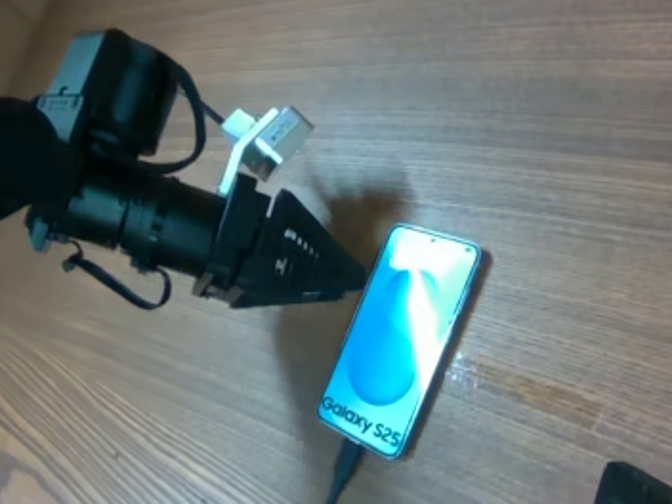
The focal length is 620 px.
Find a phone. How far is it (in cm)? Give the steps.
Location: (422, 275)
Edge pixels: (357, 441), (439, 235)
Size in the image = √((439 − 357)² + (441 − 235)²) = 222 px
Actual size ≈ 14.4 cm
Depth = focal length × actual size ÷ size in the image = 620 × 14.4 ÷ 222 = 40.2 cm
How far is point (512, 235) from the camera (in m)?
0.391
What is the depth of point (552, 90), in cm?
40.4
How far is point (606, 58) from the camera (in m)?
0.390
